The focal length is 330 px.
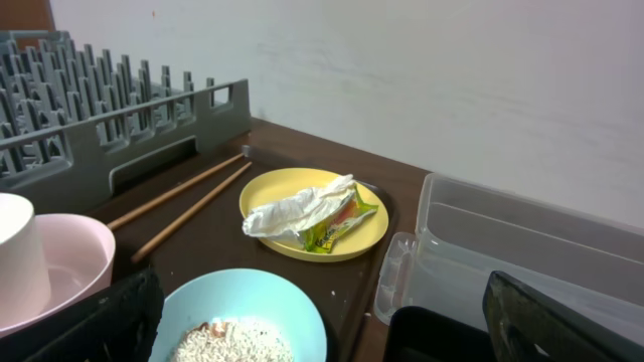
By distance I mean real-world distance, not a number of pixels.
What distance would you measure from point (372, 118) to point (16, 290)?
523 millimetres

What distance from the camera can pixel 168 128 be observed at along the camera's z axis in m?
0.456

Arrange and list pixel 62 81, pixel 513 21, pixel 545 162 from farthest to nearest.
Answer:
pixel 62 81 → pixel 545 162 → pixel 513 21

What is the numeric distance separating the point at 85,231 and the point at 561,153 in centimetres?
62.6

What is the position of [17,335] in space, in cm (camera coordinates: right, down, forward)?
(-5.8, 3.0, 6.2)

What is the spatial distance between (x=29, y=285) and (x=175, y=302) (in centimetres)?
9.9

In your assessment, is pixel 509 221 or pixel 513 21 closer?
pixel 509 221

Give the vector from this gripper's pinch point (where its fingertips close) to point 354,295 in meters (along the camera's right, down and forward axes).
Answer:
(0.035, 0.077, 0.221)

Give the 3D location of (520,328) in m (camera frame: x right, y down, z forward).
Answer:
(0.048, 0.035, 0.077)

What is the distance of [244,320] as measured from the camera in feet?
0.881

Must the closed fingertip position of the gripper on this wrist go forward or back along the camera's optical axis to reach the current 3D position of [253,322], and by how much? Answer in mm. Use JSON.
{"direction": "forward", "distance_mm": 174}

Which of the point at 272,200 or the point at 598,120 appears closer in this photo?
the point at 272,200

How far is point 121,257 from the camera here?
12.36 inches

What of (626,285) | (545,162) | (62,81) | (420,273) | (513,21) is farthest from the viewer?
(62,81)

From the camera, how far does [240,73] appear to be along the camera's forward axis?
0.678 metres

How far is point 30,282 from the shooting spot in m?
0.226

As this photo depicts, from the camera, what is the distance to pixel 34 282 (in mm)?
231

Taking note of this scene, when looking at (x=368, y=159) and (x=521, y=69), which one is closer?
(x=521, y=69)

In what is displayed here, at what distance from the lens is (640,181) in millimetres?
475

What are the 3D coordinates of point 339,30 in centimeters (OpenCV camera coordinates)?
(3.6, -25.9, 56.6)

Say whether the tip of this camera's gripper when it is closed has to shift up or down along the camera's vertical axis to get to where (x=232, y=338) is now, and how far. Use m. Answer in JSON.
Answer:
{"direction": "down", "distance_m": 0.089}

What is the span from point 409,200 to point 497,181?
0.182 m

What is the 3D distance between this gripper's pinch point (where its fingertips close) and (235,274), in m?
0.185

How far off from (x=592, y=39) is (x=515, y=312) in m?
0.529

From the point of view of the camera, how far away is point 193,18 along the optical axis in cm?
67.4

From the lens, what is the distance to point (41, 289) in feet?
0.792

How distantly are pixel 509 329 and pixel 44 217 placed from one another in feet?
1.139
